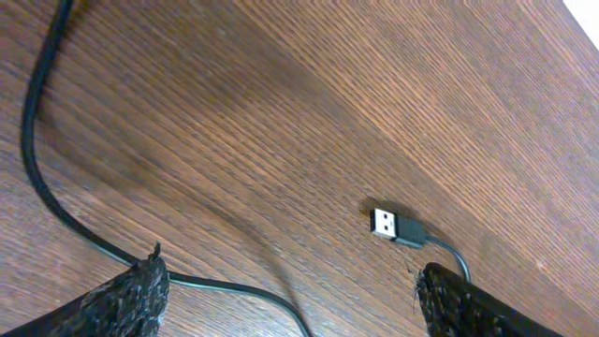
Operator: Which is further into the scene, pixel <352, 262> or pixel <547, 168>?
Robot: Pixel <547, 168>
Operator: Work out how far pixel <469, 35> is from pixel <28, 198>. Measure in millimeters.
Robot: Roughly 224 mm
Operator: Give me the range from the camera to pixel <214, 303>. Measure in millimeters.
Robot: Roughly 132 mm
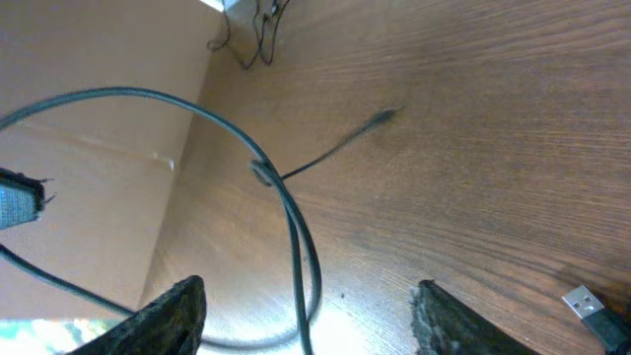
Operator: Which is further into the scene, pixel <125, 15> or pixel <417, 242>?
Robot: Pixel <125, 15>
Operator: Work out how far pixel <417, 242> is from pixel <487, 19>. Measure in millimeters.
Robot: Roughly 187 mm
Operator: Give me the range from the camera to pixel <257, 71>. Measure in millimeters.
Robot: Roughly 577 mm
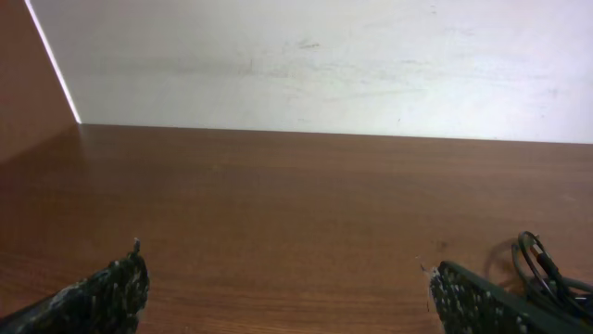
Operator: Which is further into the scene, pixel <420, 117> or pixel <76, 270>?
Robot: Pixel <420, 117>
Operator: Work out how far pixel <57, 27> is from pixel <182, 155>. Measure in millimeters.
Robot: Roughly 372 mm
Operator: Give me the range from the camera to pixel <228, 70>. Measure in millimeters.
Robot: Roughly 591 mm
